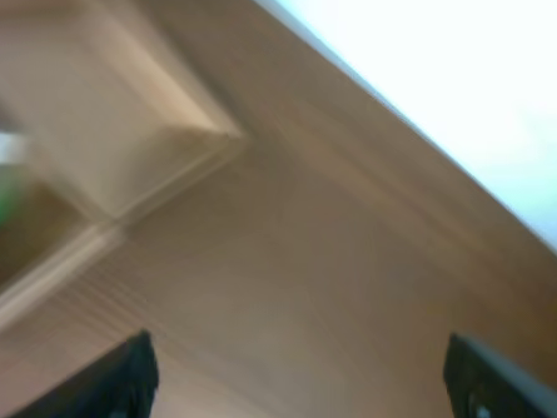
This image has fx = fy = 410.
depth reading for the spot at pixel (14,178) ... 39cm
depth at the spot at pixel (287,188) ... 49cm
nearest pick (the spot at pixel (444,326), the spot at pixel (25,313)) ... The spot at pixel (25,313)
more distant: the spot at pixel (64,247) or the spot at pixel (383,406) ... The spot at pixel (383,406)
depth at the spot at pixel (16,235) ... 38cm
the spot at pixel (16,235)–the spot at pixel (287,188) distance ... 27cm
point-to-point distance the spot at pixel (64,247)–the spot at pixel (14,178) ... 8cm
